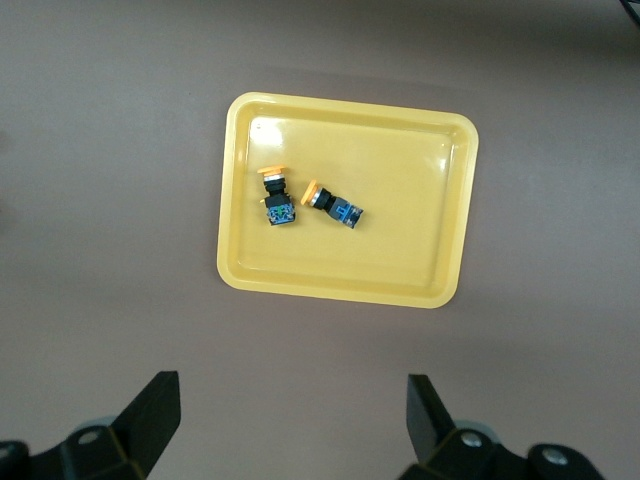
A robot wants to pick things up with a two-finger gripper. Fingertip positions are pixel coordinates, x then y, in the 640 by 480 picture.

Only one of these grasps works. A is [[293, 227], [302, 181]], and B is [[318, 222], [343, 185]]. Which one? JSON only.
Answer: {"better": "B", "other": "slips"}

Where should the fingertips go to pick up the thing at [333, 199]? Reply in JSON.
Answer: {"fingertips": [[324, 221], [340, 189]]}

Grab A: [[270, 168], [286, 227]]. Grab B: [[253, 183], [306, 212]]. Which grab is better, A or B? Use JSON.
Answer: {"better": "A", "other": "blocked"}

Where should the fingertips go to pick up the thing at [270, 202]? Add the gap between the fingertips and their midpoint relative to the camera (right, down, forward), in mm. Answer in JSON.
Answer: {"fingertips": [[259, 202], [297, 193]], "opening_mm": 56, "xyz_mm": [-62, -61, 543]}

